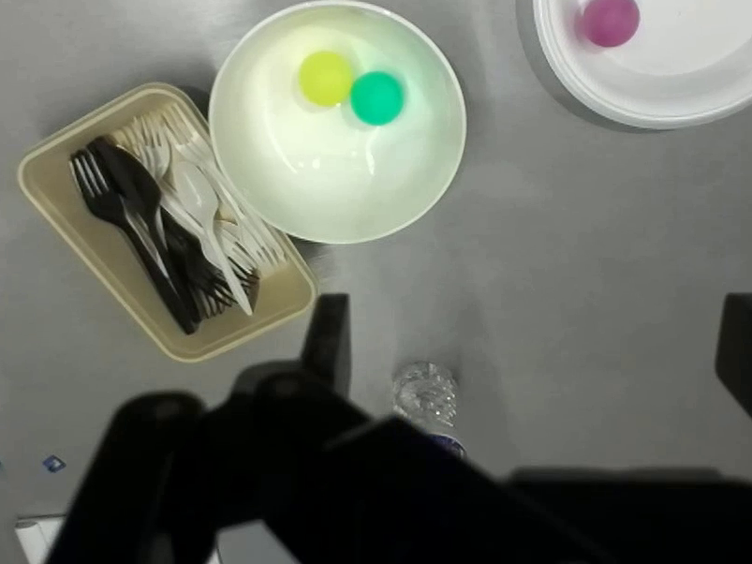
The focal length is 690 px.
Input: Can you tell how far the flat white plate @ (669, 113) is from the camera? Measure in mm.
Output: 536 millimeters.
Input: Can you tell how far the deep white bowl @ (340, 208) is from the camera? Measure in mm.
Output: 535 millimeters.
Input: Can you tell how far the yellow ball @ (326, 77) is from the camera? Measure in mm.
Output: 494 millimeters.
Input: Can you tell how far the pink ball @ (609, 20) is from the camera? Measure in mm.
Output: 486 millimeters.
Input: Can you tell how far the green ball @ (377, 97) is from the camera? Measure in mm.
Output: 498 millimeters.
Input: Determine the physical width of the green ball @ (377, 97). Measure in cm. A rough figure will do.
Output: 4 centimeters.
